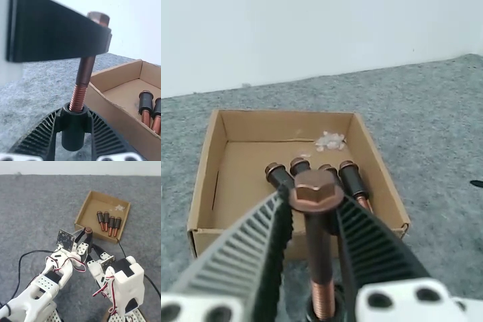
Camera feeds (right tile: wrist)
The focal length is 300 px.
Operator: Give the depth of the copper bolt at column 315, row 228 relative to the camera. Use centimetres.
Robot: 11.1
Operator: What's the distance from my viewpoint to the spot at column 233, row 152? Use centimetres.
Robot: 31.8
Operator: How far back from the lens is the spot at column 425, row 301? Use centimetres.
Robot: 7.1
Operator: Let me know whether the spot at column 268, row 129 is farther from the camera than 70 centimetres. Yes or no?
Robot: no
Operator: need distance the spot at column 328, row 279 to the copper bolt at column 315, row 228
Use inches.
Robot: 1.1
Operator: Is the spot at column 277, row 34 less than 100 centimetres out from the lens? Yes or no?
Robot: yes
